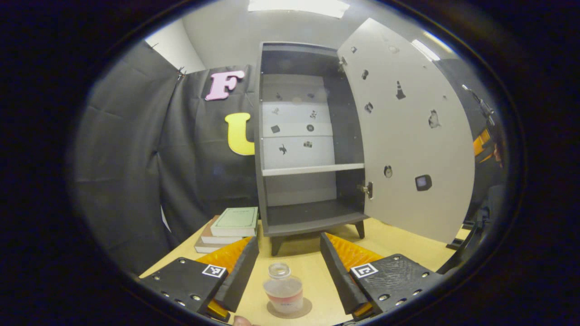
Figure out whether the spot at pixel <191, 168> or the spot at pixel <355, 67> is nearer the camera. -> the spot at pixel <355, 67>
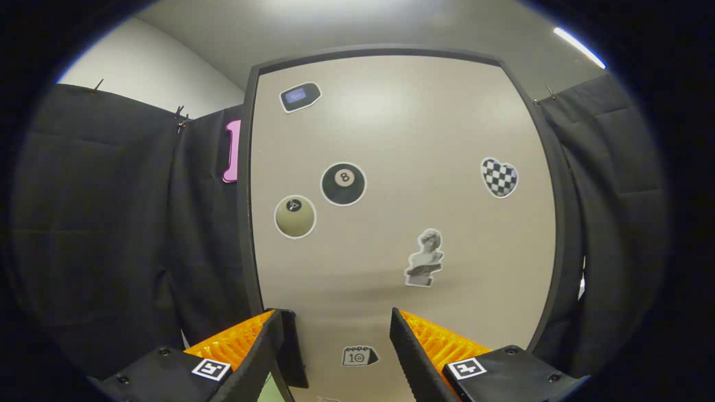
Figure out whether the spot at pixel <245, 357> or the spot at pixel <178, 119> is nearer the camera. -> the spot at pixel <245, 357>
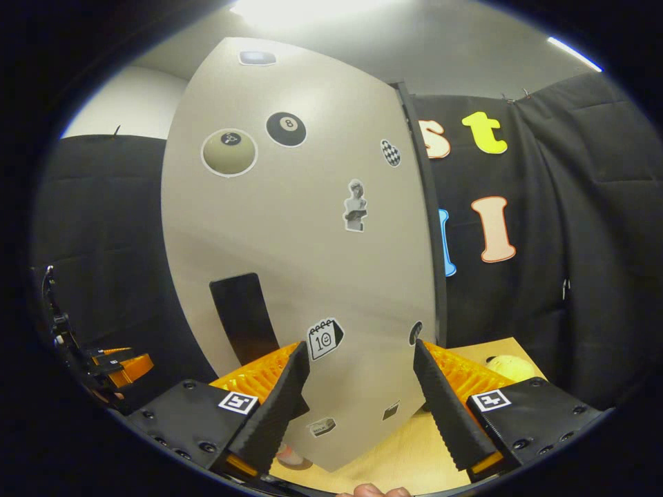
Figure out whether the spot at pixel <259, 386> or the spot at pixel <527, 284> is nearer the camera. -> the spot at pixel <259, 386>
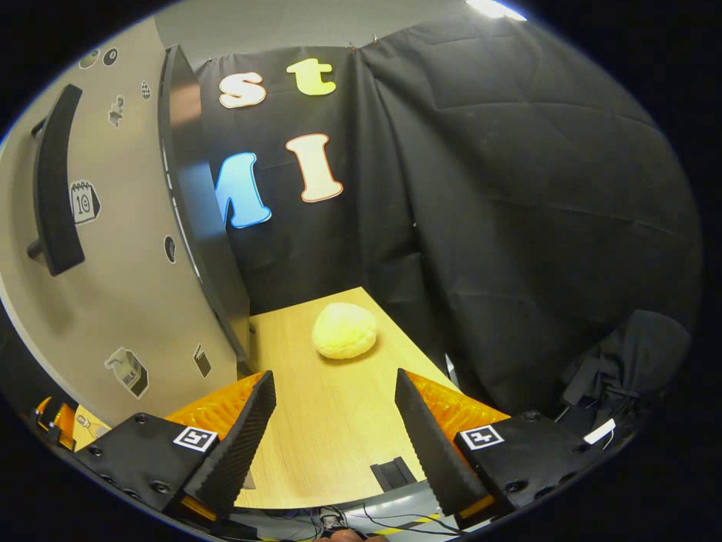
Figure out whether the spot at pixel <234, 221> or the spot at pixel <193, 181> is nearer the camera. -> the spot at pixel <193, 181>
